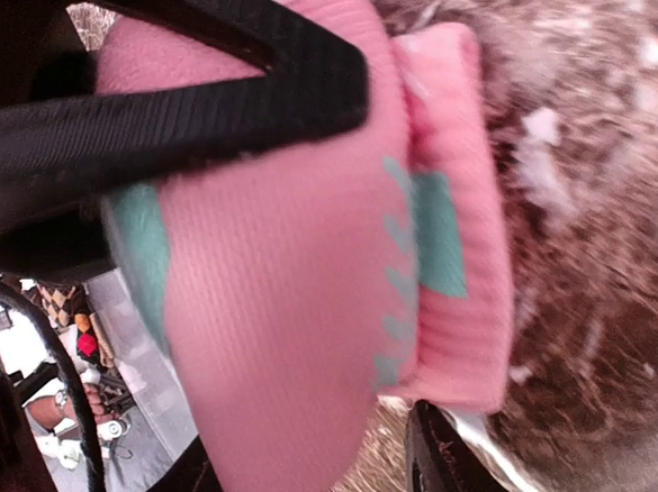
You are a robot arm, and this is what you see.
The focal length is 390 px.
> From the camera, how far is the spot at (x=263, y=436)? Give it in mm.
53 mm
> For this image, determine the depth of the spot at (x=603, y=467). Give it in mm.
67 mm
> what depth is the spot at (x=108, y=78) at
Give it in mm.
56 mm
